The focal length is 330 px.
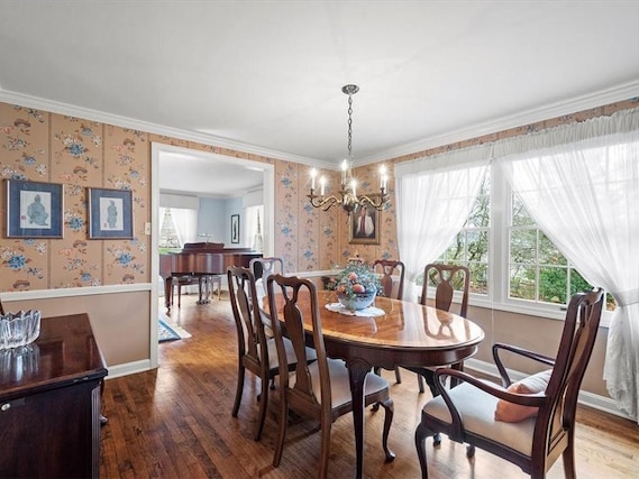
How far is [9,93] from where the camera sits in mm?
2578

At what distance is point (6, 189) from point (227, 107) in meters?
1.90

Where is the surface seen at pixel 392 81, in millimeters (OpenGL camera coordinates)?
(534, 1163, -2413)

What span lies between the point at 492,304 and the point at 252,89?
116 inches

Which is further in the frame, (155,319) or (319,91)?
(155,319)

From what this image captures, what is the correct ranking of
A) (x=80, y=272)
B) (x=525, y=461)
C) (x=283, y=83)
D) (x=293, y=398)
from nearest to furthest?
1. (x=525, y=461)
2. (x=293, y=398)
3. (x=283, y=83)
4. (x=80, y=272)

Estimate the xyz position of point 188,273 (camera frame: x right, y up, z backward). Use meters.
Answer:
(-2.31, -0.59, -5.71)

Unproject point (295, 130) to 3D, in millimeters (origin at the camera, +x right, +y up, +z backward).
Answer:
(-254, 1164, -3494)

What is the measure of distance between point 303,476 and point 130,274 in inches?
96.9

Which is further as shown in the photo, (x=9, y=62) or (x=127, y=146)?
(x=127, y=146)

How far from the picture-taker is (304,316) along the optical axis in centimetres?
222

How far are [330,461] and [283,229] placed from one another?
113 inches

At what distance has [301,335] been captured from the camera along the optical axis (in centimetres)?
174

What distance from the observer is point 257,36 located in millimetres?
1889

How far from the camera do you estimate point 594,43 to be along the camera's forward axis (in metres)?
1.95

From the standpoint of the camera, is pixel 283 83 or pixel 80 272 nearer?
pixel 283 83

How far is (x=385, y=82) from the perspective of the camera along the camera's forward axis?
95.6 inches

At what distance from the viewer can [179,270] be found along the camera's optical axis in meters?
5.64

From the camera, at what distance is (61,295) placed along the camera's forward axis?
2.84 m

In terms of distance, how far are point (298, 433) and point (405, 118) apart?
2.82 meters

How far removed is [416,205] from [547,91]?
162 cm

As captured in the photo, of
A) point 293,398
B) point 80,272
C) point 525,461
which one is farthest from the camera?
point 80,272

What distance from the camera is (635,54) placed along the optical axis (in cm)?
209
